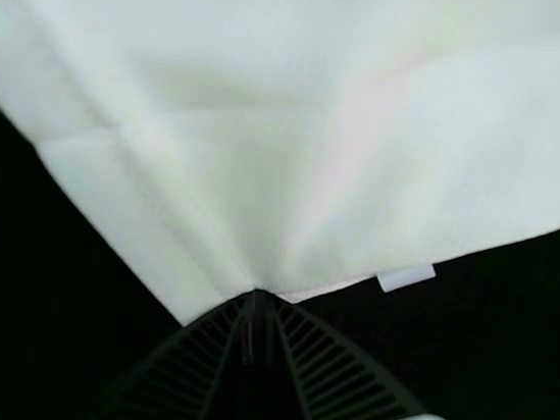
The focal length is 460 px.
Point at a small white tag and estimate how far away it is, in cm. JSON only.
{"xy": [397, 278], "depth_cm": 15.3}
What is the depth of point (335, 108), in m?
0.140
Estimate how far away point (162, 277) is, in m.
0.142
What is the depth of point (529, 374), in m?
0.159
